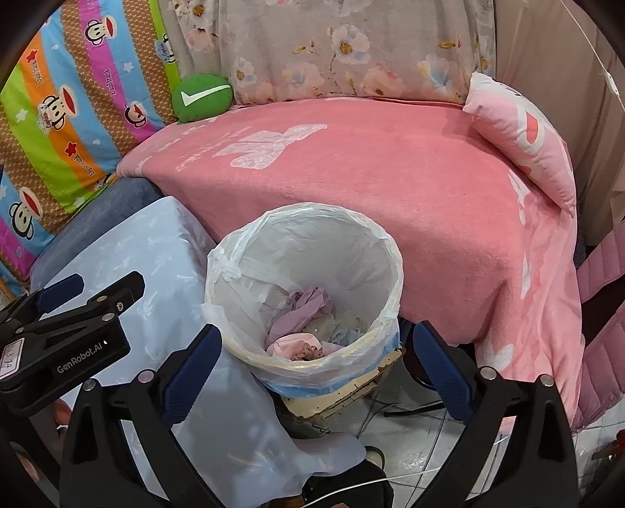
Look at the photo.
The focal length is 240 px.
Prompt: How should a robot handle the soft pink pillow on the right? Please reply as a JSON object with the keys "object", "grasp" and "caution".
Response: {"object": "pink pillow", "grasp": "Pinch a corner or edge of the fabric gently and lift slowly.", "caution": "Avoid catching the cover beneath it or pulling hard on the fabric."}

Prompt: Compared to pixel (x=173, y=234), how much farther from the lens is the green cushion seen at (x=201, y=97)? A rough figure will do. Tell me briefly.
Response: The gap is 0.56 metres.

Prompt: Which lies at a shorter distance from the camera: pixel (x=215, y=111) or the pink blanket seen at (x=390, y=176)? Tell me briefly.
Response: It's the pink blanket seen at (x=390, y=176).

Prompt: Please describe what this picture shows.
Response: A black gripper is positioned before a plastic-lined container with crumpled cloth-like items inside, surrounded by furniture draped in pink, pale blue and patterned fabrics.

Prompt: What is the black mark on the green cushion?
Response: The mark is white, not black.

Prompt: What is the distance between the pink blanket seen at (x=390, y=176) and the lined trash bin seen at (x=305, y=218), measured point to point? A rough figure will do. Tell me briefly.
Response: approx 0.16 metres

